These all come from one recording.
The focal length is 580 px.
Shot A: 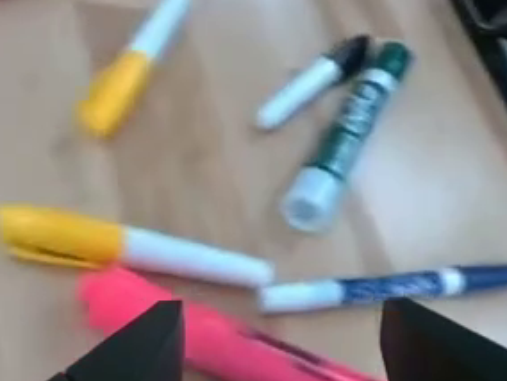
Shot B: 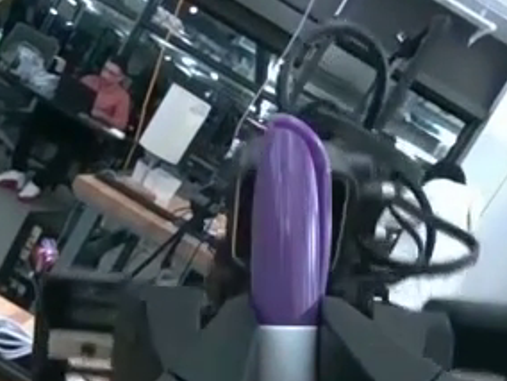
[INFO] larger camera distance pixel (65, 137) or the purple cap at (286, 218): Pixel (65, 137)
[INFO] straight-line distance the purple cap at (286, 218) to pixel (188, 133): 2.056 m
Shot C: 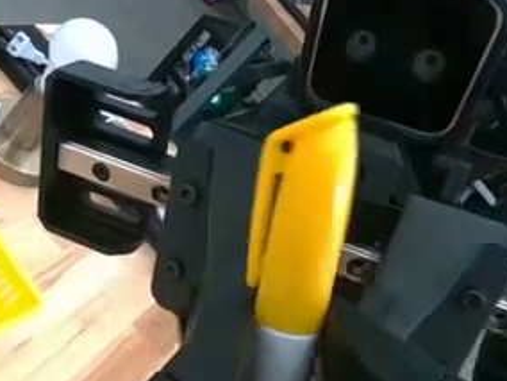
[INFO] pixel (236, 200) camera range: 0.141 m
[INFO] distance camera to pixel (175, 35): 3.625 m
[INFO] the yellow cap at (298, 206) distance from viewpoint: 0.095 m
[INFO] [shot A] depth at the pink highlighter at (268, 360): 0.167 m
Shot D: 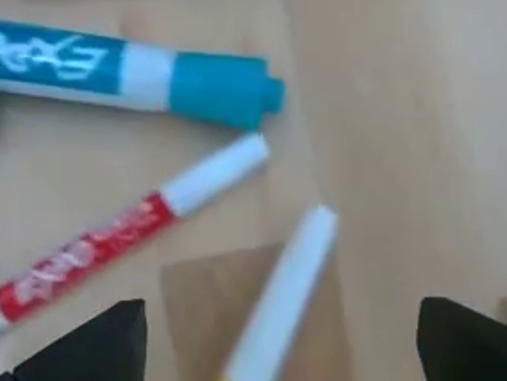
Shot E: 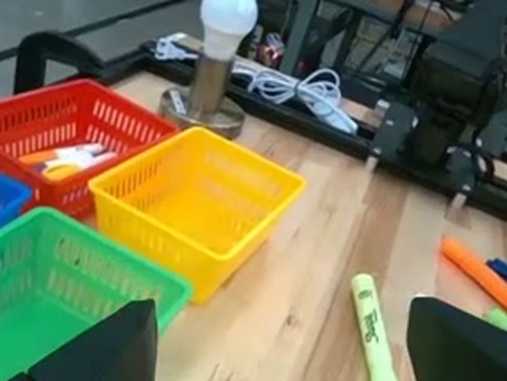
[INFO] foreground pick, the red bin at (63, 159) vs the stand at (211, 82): The red bin
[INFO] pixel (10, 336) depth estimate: 0.331 m
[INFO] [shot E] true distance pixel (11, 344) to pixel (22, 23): 3.247 m
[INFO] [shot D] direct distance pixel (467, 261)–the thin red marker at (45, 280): 0.112 m
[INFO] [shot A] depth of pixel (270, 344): 0.170 m
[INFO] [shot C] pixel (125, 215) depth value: 0.194 m
